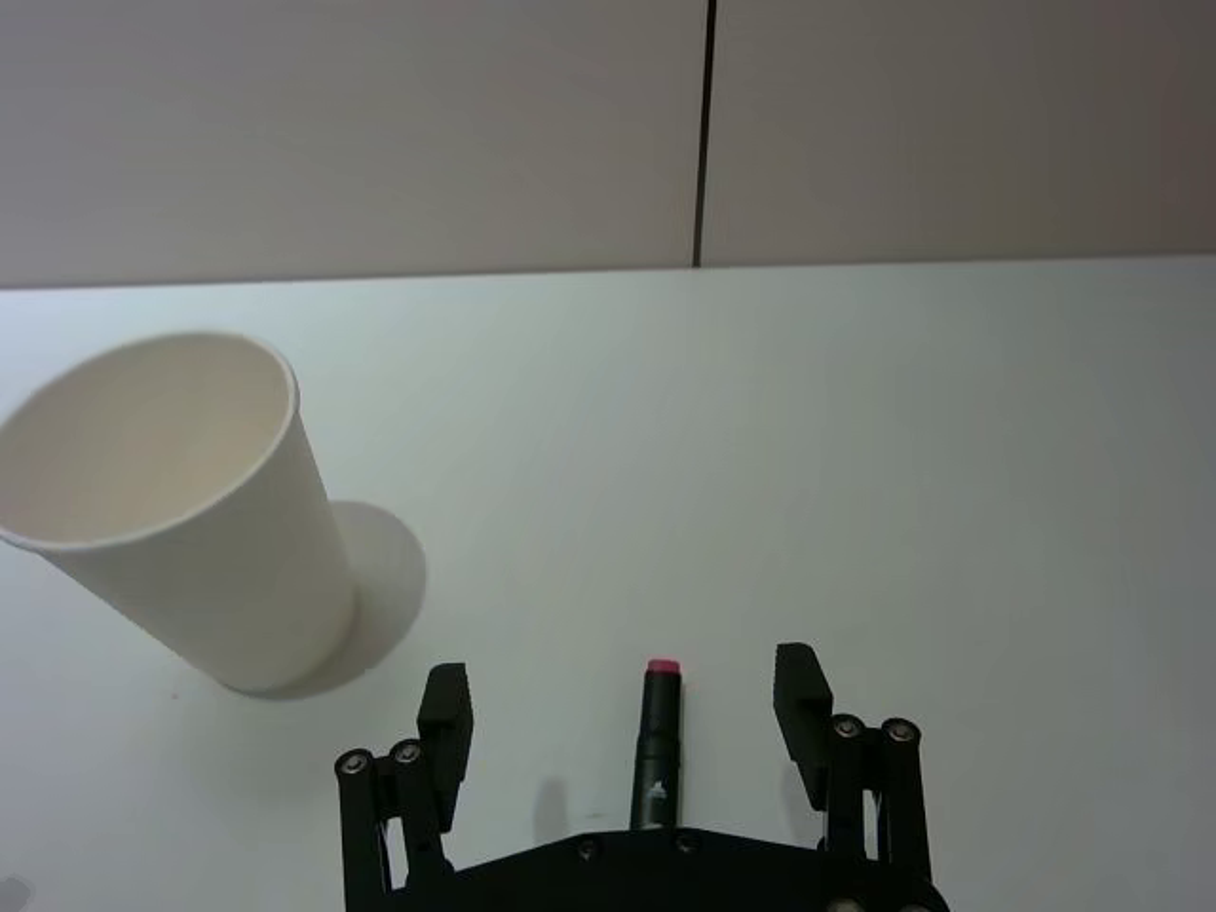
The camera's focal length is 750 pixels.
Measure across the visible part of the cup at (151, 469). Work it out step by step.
Real size ≈ 12.7 cm
Edges: (117, 348), (209, 674)
Apparent size = √((209 - 117)² + (674 - 348)²) = 339 px
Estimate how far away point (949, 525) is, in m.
0.36
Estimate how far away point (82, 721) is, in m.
0.31
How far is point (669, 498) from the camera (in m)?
0.37
